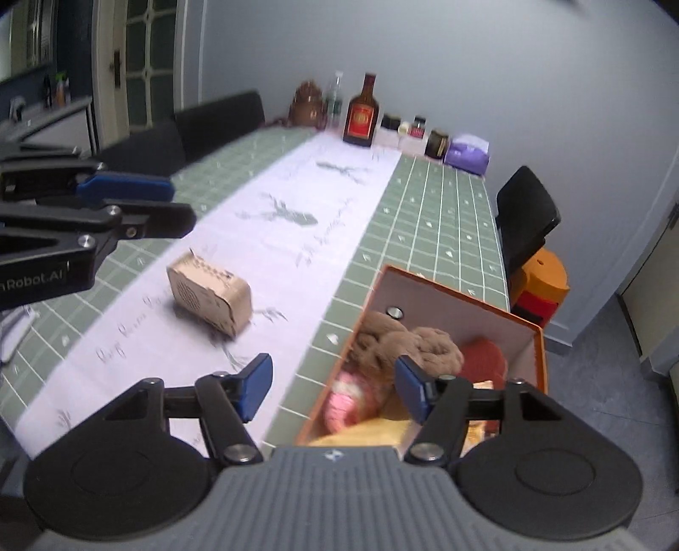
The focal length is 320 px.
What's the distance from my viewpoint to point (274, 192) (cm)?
about 67.9 cm

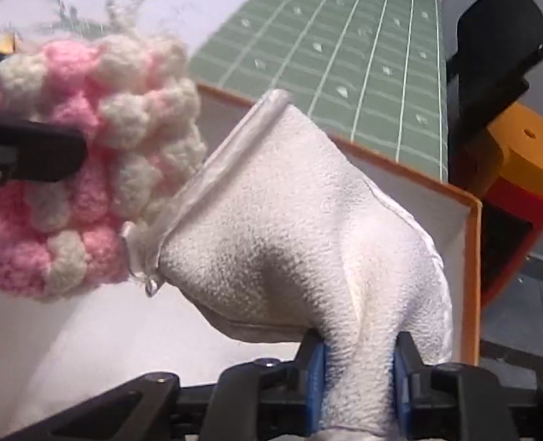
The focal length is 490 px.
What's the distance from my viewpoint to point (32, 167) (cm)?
about 13.2 cm

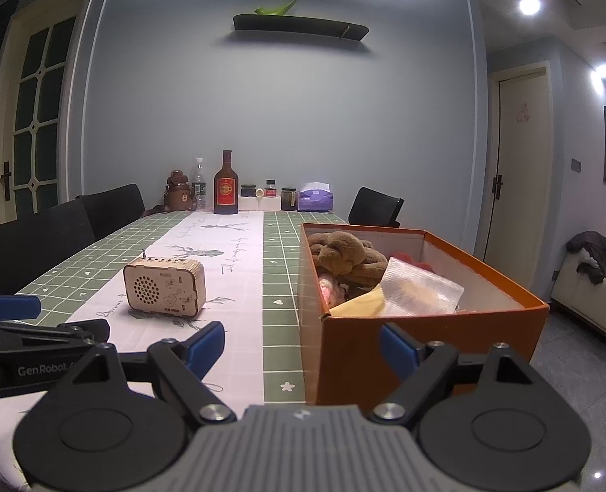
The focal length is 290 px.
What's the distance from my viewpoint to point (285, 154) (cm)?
about 129.3 cm

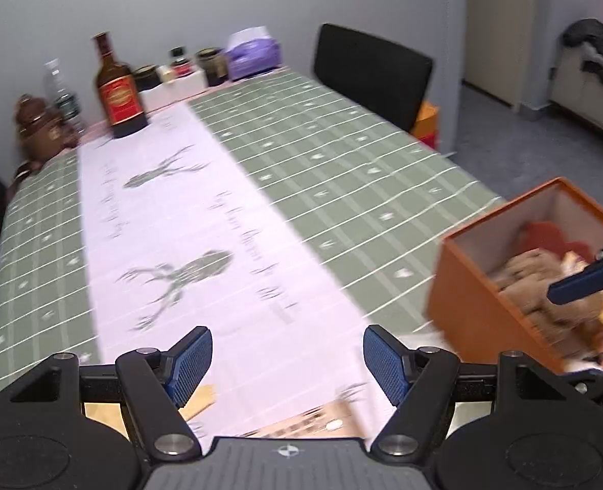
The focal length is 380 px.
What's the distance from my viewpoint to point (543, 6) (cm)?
about 164.7 cm

